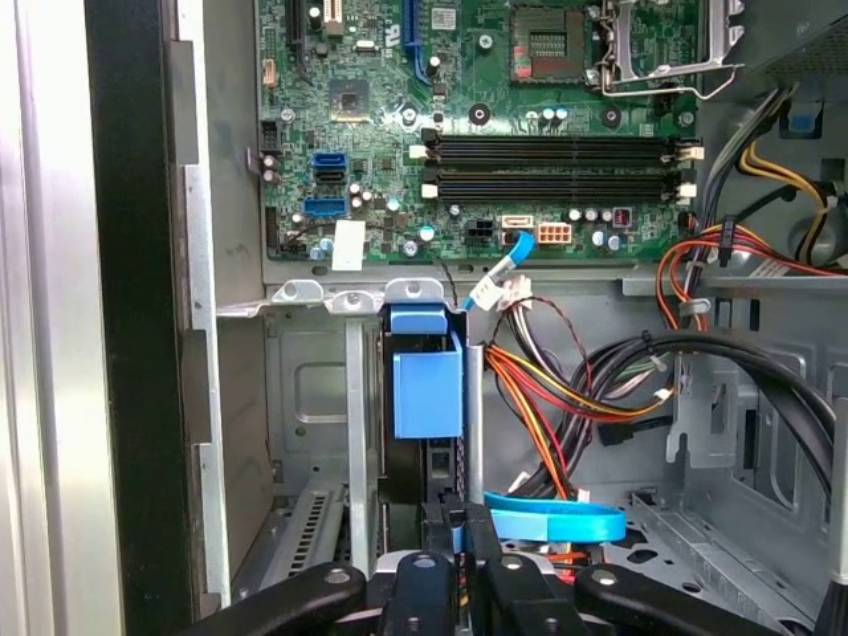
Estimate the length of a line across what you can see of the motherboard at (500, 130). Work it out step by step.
Actual size ≈ 24.3 cm
Opposite edges: (260, 130), (693, 130)
Size in the image = 693 - 260 = 433 px
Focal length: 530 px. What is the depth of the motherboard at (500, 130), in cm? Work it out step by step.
Distance = focal length * actual size / size in the image = 530 * 24.3 / 433 = 29.7 cm
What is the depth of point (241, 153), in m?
0.260
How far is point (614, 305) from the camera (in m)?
0.316
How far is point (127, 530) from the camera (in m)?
0.142
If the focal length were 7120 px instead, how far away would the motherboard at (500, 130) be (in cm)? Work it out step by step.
Distance = focal length * actual size / size in the image = 7120 * 24.3 / 433 = 399.6 cm
